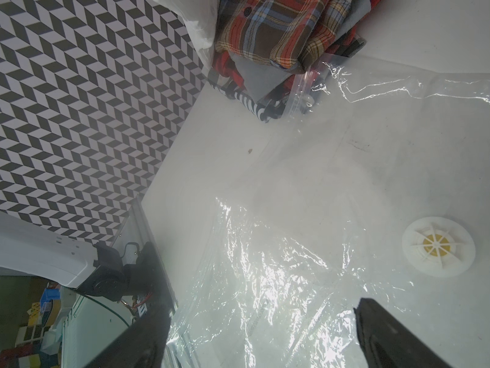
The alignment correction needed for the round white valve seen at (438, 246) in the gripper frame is 19.5 centimeters right and 5.0 centimeters down.
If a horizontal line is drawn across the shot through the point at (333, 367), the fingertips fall above it.
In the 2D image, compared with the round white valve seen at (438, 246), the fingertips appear lower.
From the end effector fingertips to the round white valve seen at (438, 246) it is 22.2 centimeters.
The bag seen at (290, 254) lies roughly 20.7 centimeters from the fingertips.
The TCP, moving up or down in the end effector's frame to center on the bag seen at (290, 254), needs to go 11.8 centimeters down.
